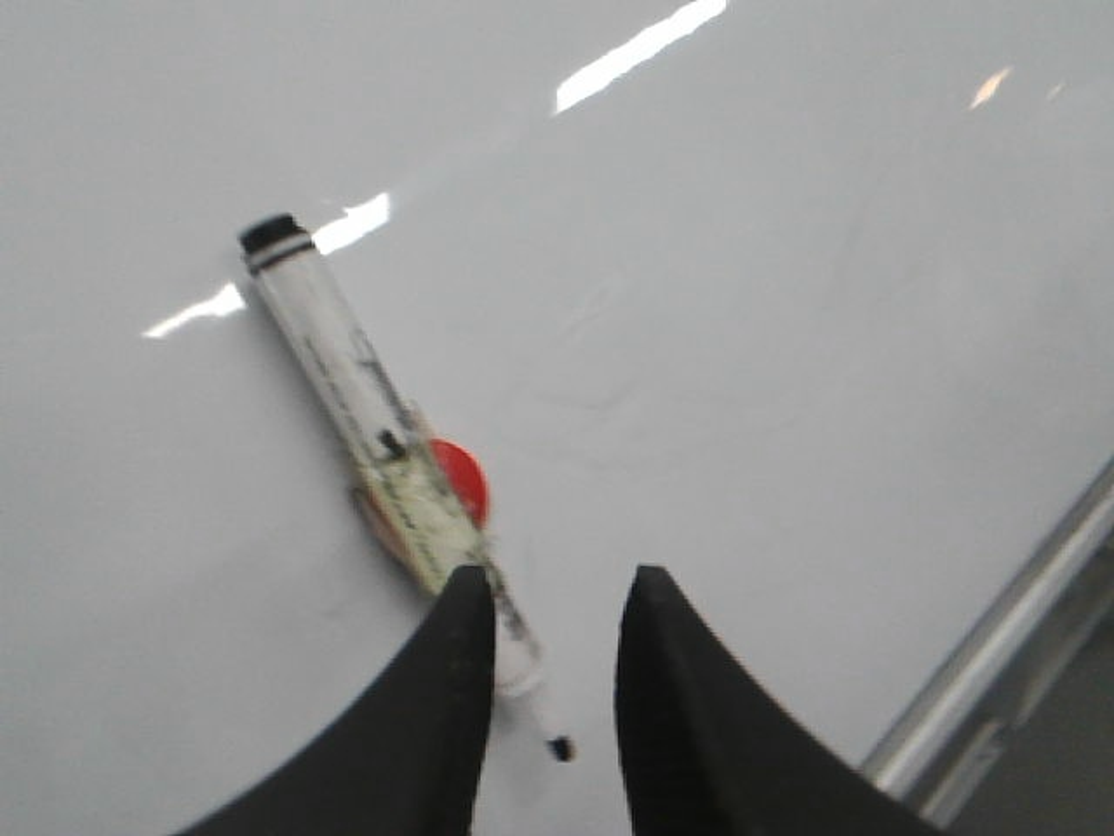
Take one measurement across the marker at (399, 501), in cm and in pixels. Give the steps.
Real size ~ 2.1 cm
Opposite edges: (370, 521), (445, 470)
Size in the image = sqrt((445 - 370)**2 + (521 - 470)**2) = 91 px
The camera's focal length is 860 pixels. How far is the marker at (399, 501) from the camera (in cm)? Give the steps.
Distance = focal length * real size / size in the image = 860 * 2.1 / 91 = 19.8 cm
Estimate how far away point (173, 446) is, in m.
0.18
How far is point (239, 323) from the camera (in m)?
0.19
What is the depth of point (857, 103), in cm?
27.1
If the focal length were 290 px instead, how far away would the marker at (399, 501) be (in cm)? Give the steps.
Distance = focal length * real size / size in the image = 290 * 2.1 / 91 = 6.7 cm
